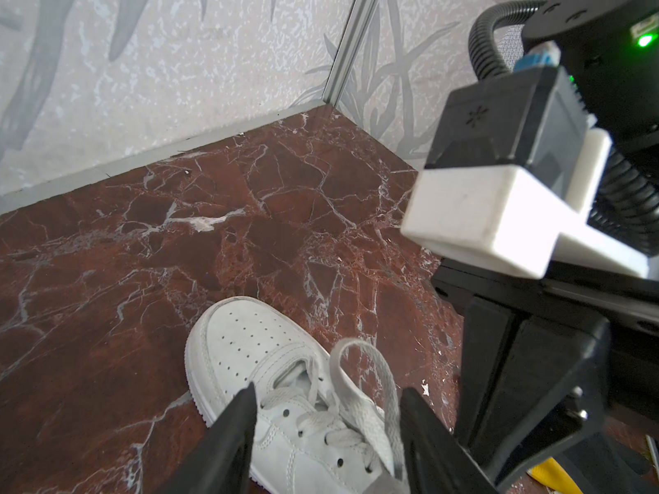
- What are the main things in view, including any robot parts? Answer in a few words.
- A shoe with laces, a tabletop, a wall, and a robot gripper with a cable
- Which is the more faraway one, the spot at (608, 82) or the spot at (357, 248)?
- the spot at (357, 248)
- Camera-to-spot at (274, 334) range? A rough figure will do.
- roughly 8 in
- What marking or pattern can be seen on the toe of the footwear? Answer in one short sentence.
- The toe has rows of small punched holes.
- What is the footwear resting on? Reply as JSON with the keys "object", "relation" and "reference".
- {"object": "white shoe", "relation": "on", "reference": "reddish-brown surface"}
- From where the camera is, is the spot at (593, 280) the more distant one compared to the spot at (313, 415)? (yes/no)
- no
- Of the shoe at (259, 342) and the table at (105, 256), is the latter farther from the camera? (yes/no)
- yes
